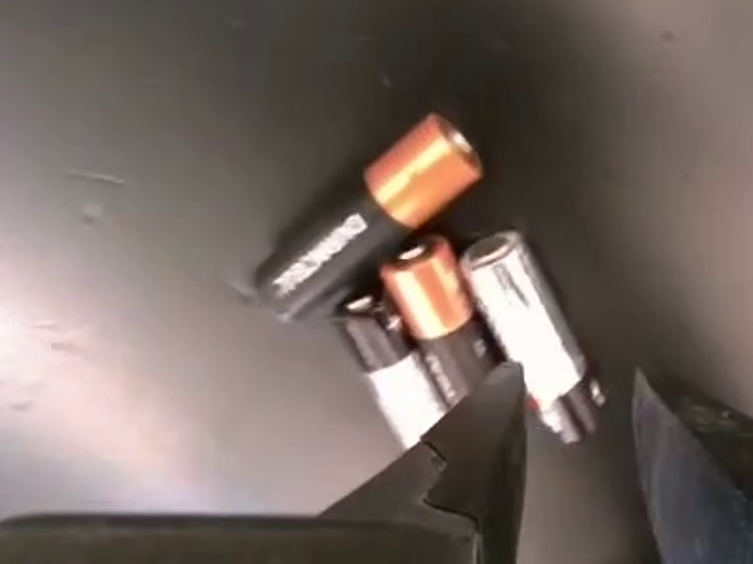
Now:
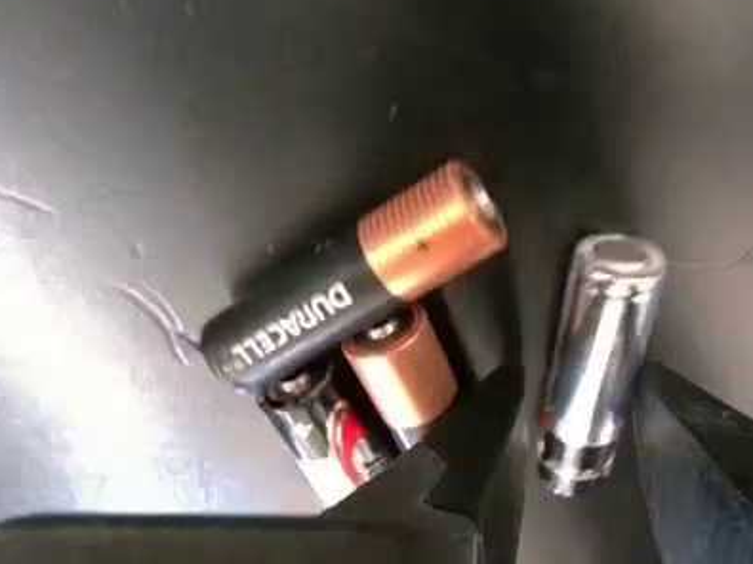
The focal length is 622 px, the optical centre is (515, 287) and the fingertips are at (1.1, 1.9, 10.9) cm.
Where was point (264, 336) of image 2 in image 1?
[299, 265]
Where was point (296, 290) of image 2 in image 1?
[322, 226]
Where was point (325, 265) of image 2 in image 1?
[342, 203]
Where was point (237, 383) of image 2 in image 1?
[283, 310]
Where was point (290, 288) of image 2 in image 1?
[318, 226]
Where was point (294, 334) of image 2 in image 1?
[324, 260]
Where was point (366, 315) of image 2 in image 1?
[385, 240]
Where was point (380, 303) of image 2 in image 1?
[390, 229]
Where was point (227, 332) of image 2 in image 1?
[271, 269]
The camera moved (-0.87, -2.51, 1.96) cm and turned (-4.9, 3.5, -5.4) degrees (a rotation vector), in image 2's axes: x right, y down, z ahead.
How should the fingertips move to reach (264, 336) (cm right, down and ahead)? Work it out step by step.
Same point in image 1: (299, 265)
Lens distortion: small
With the camera's turn undone = (299, 265) rotated by (4.9, -3.5, 5.4) degrees = (259, 188)
Parallax in y = 188 - 336 = -148 px
Pixels from centre = 188 - 287 = -99 px
Depth = (focal length · move down - pixels from centre · move ahead) / parallax = (622 · (-2.51) - (-99) · 1.96) / (-148) = (-1561.22 - (-194.04)) / (-148) = -1367.18 / (-148) = 9.2 cm
Right of the camera = (x - centre x) · depth / focal length = (264 - 515) · 9.2 / 622 = -3.7 cm
Down from the camera = (y - centre y) · depth / focal length = (336 - 287) · 9.2 / 622 = 0.7 cm
Offset = (right, down, depth) - fingertips = (-3.7, 0.7, 9.2) - (1.1, 1.9, 10.9) = (-4.8, -1.2, -1.7) cm
Between the fingers? maybe
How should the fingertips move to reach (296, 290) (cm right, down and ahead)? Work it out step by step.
Same point in image 1: (322, 226)
Lens distortion: small
With the camera's turn undone = (322, 226) rotated by (4.9, -3.5, 5.4) degrees = (286, 149)
Parallax in y = 149 - 290 = -141 px
Pixels from centre = 149 - 287 = -138 px
Depth = (focal length · move down - pixels from centre · move ahead) / parallax = (622 · (-2.51) - (-138) · 1.96) / (-141) = (-1561.22 - (-270.48)) / (-141) = -1290.74 / (-141) = 9.2 cm
Right of the camera = (x - centre x) · depth / focal length = (296 - 515) · 9.2 / 622 = -3.2 cm
Down from the camera = (y - centre y) · depth / focal length = (290 - 287) · 9.2 / 622 = 0.0 cm
Offset = (right, down, depth) - fingertips = (-3.2, 0.0, 9.2) - (1.1, 1.9, 10.9) = (-4.3, -1.9, -1.7) cm
Between the fingers? no
